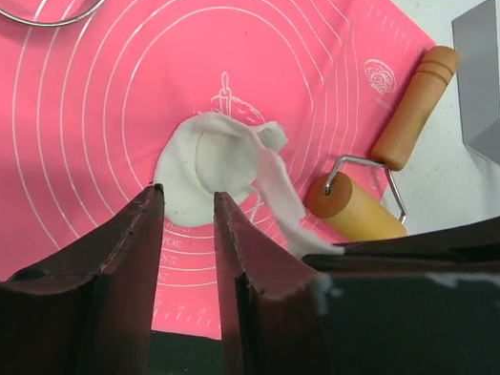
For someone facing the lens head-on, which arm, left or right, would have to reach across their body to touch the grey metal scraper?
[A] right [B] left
A
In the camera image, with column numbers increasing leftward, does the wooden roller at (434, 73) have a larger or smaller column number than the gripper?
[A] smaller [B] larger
A
